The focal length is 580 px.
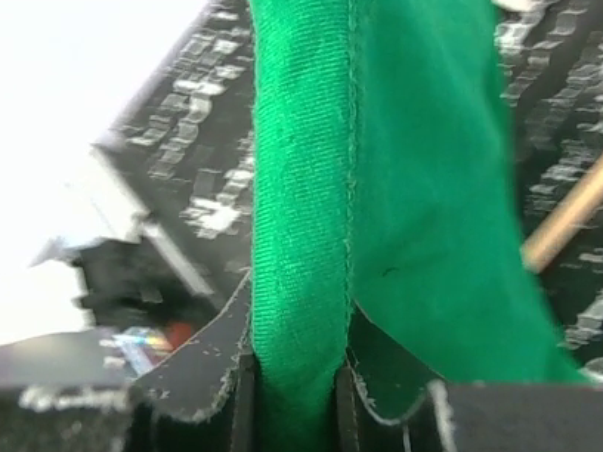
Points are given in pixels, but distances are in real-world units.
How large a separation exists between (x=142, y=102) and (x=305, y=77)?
0.803m

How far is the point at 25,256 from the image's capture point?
0.878 m

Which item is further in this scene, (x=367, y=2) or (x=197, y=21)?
(x=197, y=21)

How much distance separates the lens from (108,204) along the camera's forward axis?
0.815 metres

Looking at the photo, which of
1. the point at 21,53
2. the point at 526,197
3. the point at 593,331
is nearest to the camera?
the point at 593,331

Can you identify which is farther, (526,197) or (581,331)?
(526,197)

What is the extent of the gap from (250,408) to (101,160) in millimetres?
826

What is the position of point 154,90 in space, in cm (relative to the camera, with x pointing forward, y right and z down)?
(83.1, -21.3, -19.6)

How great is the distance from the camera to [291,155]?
84 mm

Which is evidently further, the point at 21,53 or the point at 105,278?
the point at 21,53

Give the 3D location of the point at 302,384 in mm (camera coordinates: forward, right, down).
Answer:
(85, 0, 23)

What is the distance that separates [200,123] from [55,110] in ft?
0.687

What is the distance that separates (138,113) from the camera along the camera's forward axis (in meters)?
0.835

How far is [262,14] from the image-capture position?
0.279 ft

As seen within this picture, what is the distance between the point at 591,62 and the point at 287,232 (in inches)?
21.87

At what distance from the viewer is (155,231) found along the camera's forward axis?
761 millimetres

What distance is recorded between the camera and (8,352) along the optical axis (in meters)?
0.840

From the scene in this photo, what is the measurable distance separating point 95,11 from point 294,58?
2.470ft

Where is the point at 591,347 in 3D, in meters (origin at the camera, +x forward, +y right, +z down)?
(0.484, 0.243, 0.102)

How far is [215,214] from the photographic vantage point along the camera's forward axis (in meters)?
0.718

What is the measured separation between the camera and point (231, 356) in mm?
91

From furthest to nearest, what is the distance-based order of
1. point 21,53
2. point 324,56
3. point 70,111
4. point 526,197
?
point 70,111 → point 21,53 → point 526,197 → point 324,56

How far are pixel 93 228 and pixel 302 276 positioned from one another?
0.791 m
